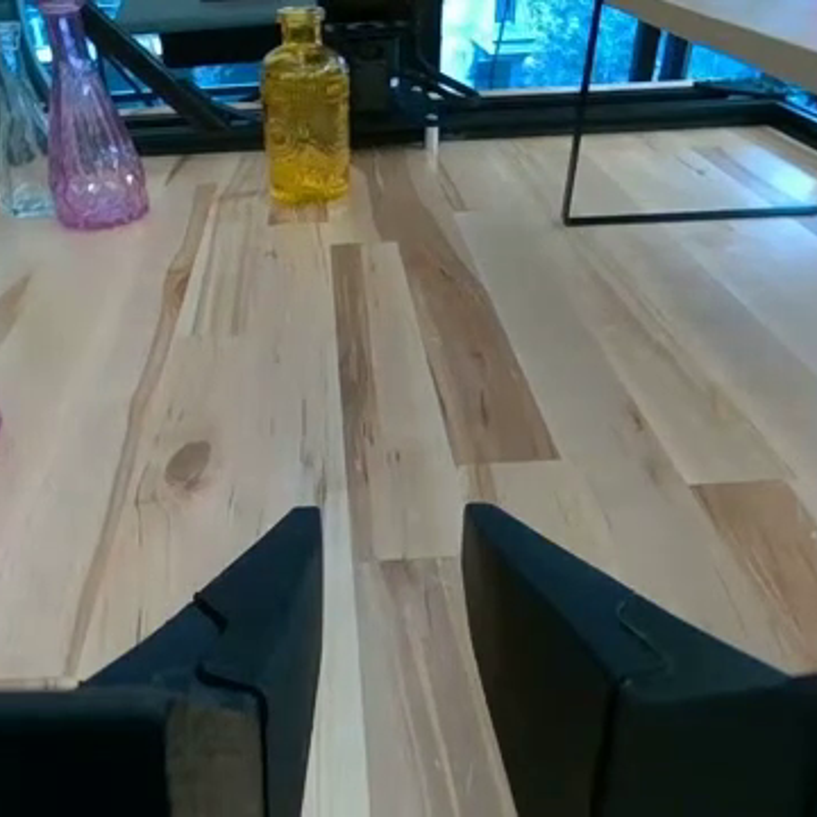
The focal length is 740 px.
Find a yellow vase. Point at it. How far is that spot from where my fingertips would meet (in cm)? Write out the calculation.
Where the fingertips would meet: pixel (397, 538), depth ~ 10.9 cm
Yellow vase: pixel (302, 69), depth ~ 50.9 cm
Ahead = object depth - fingertip depth = 50.9 - 10.9 = 40.0 cm
Right of the fingertips ~ -2.6 cm
Down from the fingertips ~ -25.6 cm
Straight-line distance = sqrt(ahead**2 + right**2 + down**2) = sqrt(40.0**2 + (-2.6)**2 + (-25.6)**2) = 47.6 cm
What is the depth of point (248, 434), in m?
0.326
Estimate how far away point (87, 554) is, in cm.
27.0
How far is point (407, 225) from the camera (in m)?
0.510
